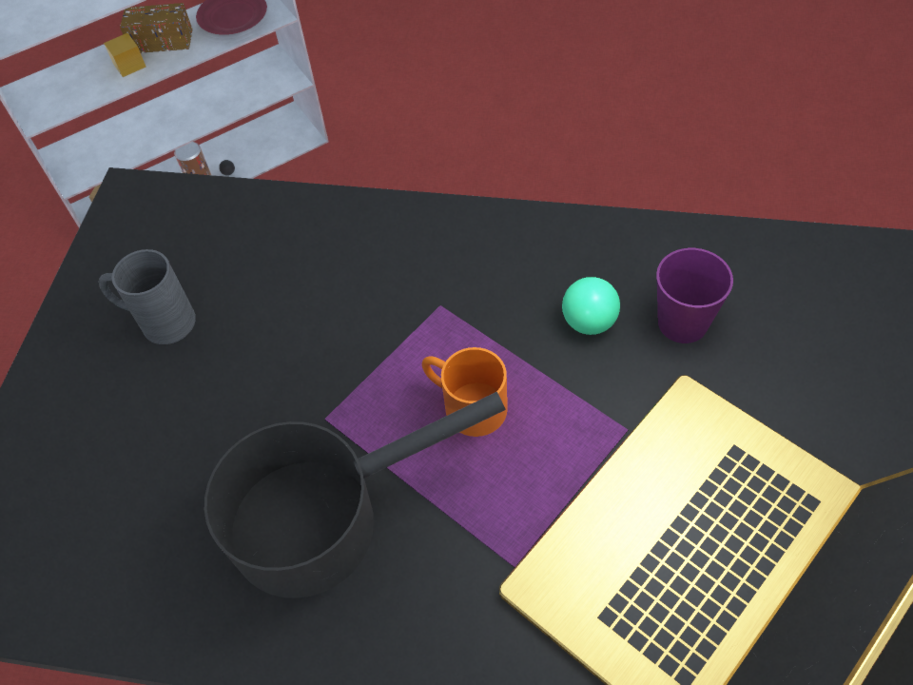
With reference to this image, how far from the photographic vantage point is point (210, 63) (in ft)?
8.649

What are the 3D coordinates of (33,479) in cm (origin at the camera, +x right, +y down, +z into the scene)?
(-50.8, 16.4, 110.1)

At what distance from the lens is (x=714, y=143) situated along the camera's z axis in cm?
234.7

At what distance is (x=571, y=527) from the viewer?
3.329 ft

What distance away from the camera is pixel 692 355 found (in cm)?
114.2

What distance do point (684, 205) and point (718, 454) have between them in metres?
1.299

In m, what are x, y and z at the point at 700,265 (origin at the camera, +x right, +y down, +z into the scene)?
(0.301, -0.094, 1.128)

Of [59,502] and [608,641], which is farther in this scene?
[59,502]

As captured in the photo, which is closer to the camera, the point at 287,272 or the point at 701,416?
the point at 701,416

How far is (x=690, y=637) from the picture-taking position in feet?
3.085

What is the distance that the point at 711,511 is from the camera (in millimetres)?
1014

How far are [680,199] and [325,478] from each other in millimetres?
1462

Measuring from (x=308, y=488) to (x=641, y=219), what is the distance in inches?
22.97

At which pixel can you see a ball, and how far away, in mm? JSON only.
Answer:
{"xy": [591, 305], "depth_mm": 1113}

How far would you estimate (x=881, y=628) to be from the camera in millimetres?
742

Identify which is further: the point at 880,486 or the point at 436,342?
the point at 436,342

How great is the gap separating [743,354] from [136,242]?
84.2 centimetres

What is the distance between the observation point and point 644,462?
105.2cm
